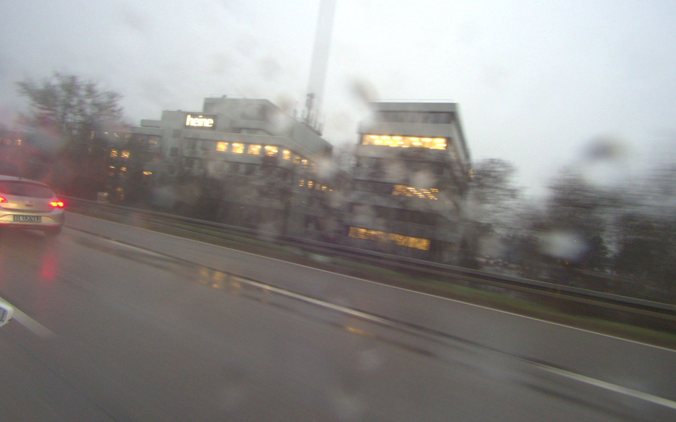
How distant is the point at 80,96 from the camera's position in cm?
2665

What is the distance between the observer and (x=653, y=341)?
6.78 metres

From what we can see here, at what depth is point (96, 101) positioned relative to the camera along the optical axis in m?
27.0

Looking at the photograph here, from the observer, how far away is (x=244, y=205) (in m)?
40.6

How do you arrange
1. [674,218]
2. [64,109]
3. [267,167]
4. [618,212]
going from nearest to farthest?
[674,218] → [618,212] → [64,109] → [267,167]

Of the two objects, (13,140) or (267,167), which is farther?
(267,167)

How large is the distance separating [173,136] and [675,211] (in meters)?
75.4

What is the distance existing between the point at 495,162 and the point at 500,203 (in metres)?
3.07

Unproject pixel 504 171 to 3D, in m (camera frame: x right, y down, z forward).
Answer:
(12.78, -3.64, 26.92)

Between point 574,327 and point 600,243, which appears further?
point 600,243

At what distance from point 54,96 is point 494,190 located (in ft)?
104

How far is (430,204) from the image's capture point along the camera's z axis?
15083 millimetres

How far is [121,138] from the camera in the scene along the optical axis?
2641 cm

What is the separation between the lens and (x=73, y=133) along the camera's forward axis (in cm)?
2603

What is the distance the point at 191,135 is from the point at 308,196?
140ft

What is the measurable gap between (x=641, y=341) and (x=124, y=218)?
68.5ft

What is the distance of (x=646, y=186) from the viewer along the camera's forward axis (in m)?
10.0

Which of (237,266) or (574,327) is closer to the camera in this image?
(574,327)

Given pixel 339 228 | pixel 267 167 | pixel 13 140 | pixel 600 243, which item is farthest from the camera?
pixel 267 167

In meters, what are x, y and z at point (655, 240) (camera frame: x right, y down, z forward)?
(8.89, 0.54, 9.78)

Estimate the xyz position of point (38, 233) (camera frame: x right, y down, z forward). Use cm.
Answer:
(-707, 30, 817)

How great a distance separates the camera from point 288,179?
132 feet

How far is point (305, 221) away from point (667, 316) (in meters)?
34.3
